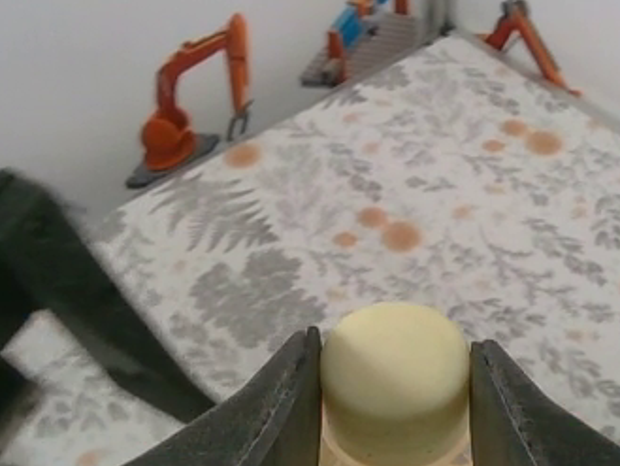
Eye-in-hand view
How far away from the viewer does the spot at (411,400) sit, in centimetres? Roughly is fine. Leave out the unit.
13
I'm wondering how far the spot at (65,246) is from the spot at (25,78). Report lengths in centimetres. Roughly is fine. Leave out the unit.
58
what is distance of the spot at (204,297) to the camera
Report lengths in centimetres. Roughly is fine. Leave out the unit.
71
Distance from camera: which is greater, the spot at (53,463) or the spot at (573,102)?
spot at (573,102)
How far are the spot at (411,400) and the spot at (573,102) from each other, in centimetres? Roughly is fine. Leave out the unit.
77
